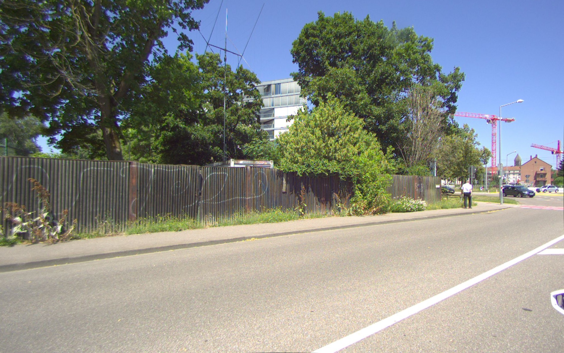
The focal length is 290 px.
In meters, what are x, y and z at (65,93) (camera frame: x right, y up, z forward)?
(-10.68, 3.99, 14.13)

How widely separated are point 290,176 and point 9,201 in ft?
28.8

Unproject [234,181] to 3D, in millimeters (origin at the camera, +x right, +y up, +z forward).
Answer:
(-1841, -121, 10744)

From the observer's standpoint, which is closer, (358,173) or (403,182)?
(358,173)

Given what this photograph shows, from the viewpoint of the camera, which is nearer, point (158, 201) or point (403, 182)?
point (158, 201)

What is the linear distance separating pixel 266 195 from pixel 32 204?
711cm

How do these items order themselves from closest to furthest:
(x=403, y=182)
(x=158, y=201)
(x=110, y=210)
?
(x=110, y=210)
(x=158, y=201)
(x=403, y=182)

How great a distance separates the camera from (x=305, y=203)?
12.8m

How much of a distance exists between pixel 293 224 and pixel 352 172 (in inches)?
227

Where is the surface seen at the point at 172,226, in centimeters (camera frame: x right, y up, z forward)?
(-340, -141, 884)

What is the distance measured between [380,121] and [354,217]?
1178 cm

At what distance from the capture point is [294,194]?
1243 cm

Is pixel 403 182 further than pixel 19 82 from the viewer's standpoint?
Yes

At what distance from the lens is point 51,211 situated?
7.55 metres

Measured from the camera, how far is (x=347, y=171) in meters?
14.1

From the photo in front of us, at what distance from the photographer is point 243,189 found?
1097 cm

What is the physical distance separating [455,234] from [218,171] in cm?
789

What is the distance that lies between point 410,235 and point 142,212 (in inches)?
317

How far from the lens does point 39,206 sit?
7.44 metres

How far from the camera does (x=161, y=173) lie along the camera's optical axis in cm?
913

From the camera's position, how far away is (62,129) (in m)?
17.0

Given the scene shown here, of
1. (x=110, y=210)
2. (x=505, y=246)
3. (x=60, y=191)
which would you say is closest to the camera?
(x=505, y=246)

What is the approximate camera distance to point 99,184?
821 cm
